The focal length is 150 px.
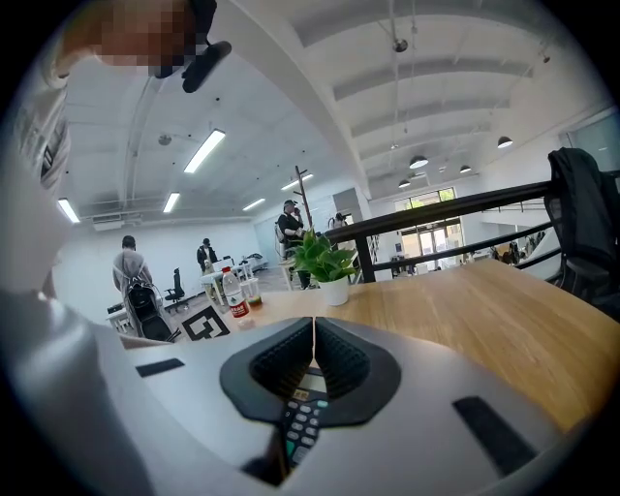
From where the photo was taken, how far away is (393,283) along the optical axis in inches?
20.88

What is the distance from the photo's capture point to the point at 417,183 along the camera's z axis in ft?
18.67

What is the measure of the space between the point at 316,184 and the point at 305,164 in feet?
3.19

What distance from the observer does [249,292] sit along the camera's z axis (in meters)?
0.64

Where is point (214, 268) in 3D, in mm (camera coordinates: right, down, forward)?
(-2703, 620, 3611)

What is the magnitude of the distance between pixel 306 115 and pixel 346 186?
15.010 ft

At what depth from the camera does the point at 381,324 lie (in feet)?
1.06

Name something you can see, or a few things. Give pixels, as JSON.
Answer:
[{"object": "dark chair", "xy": [581, 224]}, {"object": "calculator", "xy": [300, 426]}]

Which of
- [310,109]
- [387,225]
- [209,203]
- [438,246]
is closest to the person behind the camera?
[387,225]

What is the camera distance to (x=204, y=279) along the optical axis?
3171 mm

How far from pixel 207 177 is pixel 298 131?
315.5 cm

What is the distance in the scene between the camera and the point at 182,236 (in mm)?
4508

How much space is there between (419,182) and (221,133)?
759.9 centimetres

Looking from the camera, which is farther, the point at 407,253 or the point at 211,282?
the point at 407,253

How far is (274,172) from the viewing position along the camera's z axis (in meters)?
5.07

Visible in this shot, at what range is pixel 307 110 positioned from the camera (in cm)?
106.5

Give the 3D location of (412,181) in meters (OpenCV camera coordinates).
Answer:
(4.648, -3.020, 5.745)

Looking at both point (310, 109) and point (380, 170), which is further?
point (380, 170)
